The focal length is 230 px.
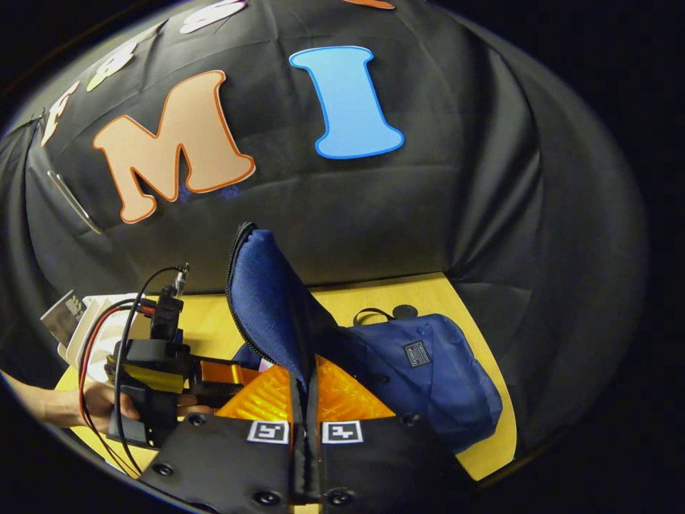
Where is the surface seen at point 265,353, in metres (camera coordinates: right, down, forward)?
(-0.040, 0.058, 0.106)

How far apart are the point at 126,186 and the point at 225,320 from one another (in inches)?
17.55

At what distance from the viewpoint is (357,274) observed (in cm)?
50.2

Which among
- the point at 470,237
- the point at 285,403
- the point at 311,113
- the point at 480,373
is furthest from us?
the point at 470,237

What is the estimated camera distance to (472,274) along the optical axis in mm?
504

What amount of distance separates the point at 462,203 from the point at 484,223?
0.078m

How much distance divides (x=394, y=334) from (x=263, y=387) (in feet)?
0.916

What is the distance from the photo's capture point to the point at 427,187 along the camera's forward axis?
38.0cm

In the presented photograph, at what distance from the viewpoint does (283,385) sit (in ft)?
0.320

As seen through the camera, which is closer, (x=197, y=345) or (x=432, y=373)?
(x=432, y=373)

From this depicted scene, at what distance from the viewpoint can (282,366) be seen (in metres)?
0.103

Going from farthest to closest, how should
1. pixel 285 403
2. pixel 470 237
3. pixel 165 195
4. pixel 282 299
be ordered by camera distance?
pixel 470 237 → pixel 165 195 → pixel 282 299 → pixel 285 403

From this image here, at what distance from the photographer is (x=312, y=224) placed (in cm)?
42.0

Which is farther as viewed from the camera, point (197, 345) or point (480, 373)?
point (197, 345)

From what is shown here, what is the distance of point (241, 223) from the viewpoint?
409mm

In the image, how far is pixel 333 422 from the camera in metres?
0.067

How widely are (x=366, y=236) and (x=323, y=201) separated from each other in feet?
0.375

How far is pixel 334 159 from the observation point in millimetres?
344

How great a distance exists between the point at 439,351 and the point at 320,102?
46.4 centimetres

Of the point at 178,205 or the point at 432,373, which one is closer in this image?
the point at 432,373

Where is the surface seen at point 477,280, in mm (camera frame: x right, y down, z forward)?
(347, 65, 509)

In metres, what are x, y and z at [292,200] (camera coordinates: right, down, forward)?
(-0.087, -0.115, 0.385)

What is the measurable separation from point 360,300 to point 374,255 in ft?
0.376
